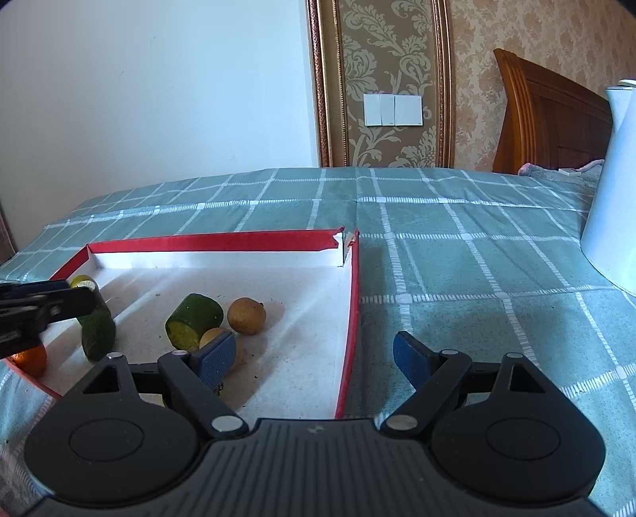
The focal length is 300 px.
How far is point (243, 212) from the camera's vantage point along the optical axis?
389 millimetres

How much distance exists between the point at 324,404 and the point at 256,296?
10.9 cm

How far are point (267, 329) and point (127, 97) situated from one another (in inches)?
32.58

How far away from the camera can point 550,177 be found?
0.68 metres

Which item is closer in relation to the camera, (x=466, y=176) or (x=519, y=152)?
(x=466, y=176)

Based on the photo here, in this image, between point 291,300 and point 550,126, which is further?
point 550,126

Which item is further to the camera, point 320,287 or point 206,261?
point 206,261

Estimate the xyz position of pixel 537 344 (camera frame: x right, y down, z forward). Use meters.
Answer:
(0.160, 0.057, 0.165)

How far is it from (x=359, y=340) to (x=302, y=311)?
4.9 centimetres

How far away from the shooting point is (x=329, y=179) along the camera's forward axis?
0.48 m

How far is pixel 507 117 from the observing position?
2.389 ft

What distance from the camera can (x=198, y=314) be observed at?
181mm

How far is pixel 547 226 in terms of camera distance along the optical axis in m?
0.31

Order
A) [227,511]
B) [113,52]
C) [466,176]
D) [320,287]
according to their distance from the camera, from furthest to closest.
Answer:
[113,52]
[466,176]
[320,287]
[227,511]

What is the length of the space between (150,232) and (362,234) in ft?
0.94

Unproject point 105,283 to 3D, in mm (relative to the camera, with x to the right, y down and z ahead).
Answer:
(-227, 20, 263)

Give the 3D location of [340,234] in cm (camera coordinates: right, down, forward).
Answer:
(2.1, -2.6, 24.7)

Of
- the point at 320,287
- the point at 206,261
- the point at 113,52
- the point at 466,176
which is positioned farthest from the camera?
the point at 113,52

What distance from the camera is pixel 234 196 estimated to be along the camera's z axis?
44.6cm

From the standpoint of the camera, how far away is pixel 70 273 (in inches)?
9.97

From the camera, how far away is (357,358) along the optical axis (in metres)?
0.18

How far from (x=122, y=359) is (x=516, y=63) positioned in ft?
3.75

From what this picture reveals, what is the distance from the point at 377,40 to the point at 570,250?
661 mm
